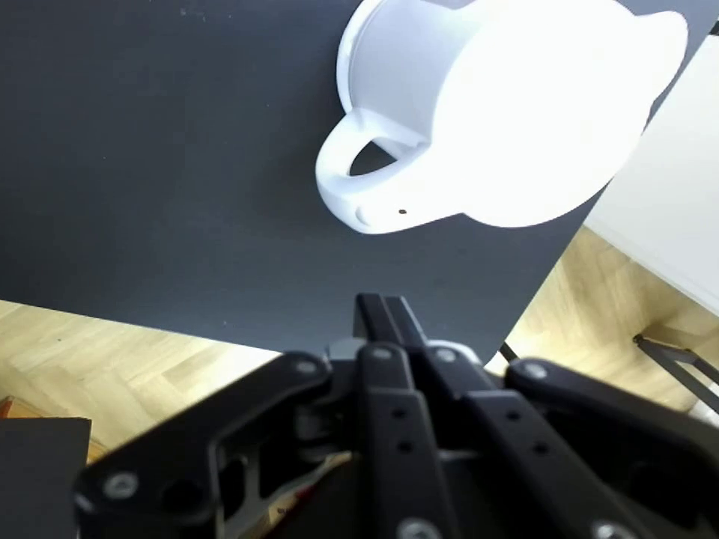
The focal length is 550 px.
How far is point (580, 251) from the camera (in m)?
1.620
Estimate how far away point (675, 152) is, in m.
1.169
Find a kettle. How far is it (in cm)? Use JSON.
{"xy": [539, 112], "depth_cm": 29.0}
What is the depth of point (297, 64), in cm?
42.3
